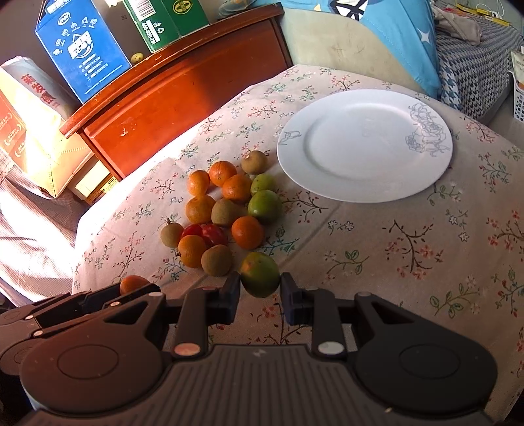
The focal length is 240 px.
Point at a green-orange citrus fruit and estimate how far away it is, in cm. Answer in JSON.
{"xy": [260, 273], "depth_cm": 13.9}
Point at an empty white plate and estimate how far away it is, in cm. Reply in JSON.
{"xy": [364, 144], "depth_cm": 24.3}
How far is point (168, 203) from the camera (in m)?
0.321
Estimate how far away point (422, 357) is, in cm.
4.5
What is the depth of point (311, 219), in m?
0.219
